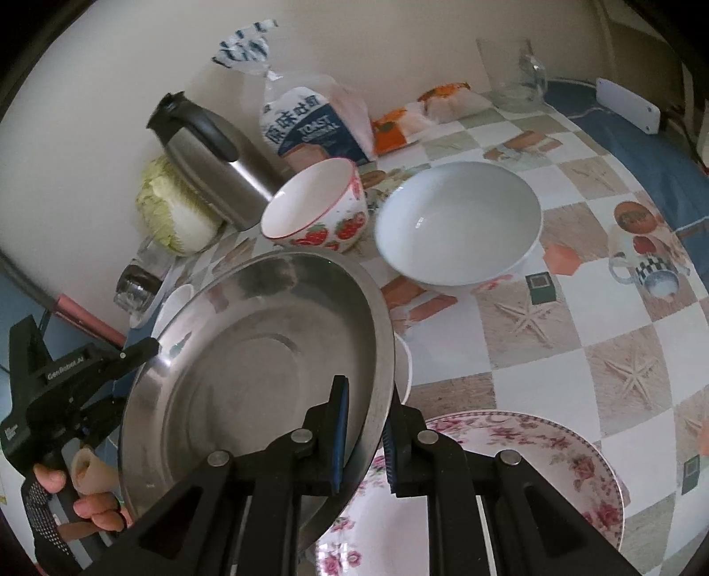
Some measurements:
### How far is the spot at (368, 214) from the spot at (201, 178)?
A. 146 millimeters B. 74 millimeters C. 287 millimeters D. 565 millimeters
C

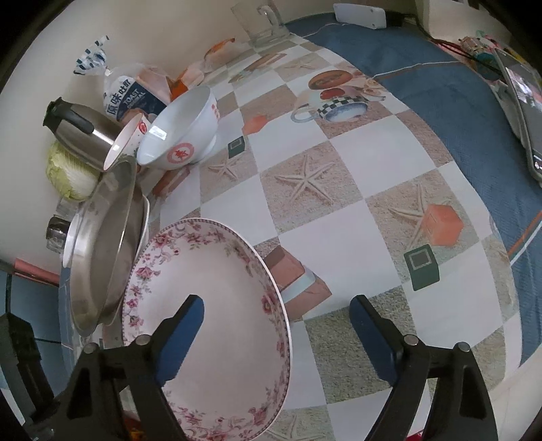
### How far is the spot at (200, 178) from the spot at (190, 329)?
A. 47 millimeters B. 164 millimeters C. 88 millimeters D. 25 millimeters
B

